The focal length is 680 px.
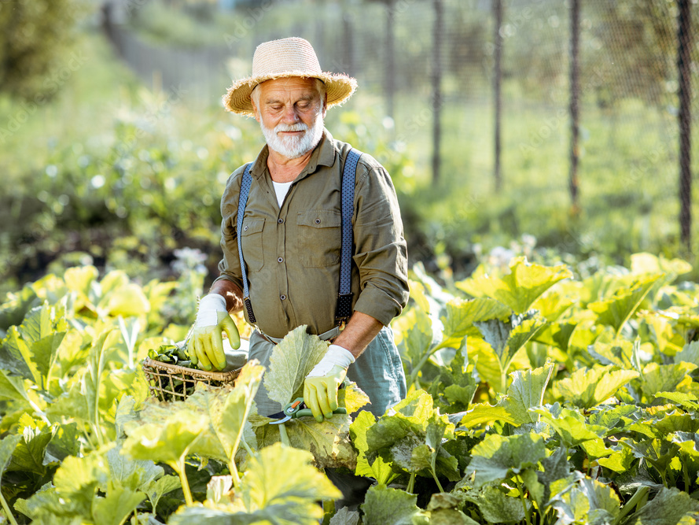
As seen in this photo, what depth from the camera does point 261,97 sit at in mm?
1945

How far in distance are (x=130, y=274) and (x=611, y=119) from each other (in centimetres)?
377

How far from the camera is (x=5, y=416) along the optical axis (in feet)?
6.98

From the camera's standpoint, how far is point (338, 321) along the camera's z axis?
6.21 ft

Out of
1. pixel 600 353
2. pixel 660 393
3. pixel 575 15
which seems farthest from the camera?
pixel 575 15

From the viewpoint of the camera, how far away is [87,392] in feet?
5.36

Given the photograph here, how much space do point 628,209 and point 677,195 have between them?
0.48 metres

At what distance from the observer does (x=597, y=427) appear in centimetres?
148

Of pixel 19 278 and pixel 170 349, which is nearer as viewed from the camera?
pixel 170 349

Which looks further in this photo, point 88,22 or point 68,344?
point 88,22

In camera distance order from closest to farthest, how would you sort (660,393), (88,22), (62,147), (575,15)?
(660,393) < (575,15) < (62,147) < (88,22)

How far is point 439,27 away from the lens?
7.16 meters

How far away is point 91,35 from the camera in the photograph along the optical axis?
33.4 meters

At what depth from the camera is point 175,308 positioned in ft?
12.4

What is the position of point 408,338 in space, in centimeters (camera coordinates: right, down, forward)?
(19, 24, 214)

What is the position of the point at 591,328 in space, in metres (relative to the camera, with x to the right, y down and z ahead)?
(0.84, 0.23, 2.36)

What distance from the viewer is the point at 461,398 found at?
6.08 feet

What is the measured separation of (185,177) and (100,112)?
7.28 meters

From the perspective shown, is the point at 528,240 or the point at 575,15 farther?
the point at 575,15

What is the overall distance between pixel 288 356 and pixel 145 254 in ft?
13.2

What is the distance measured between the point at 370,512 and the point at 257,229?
0.85 meters

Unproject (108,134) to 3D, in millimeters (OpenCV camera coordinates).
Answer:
(-3237, -1718, 9162)

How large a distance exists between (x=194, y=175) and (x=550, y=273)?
4.73 m
